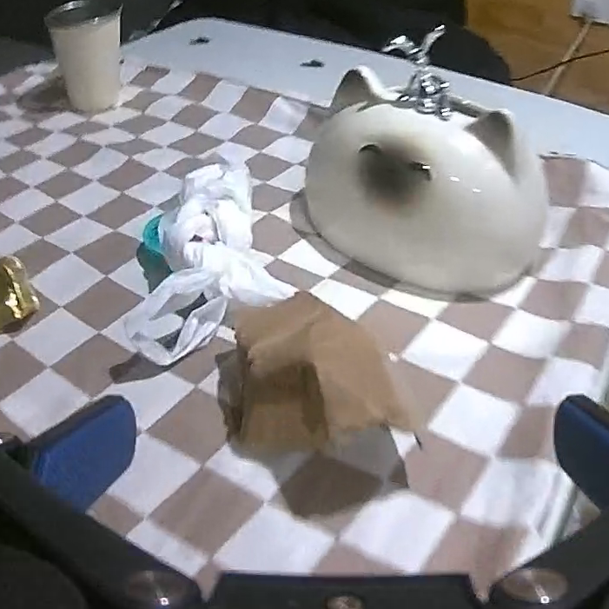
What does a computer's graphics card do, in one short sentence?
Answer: It processes and produces the images shown on the screen.
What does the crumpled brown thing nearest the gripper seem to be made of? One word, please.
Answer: Paper
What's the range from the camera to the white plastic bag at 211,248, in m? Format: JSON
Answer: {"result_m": 0.376}
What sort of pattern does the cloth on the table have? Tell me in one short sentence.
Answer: The cloth has a checkered pattern of brownish and white squares.
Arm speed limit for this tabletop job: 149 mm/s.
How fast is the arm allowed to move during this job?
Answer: Up to 149 mm/s
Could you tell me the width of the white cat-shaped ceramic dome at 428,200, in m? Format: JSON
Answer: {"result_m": 0.110}
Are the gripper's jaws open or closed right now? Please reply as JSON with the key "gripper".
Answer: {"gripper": "open"}
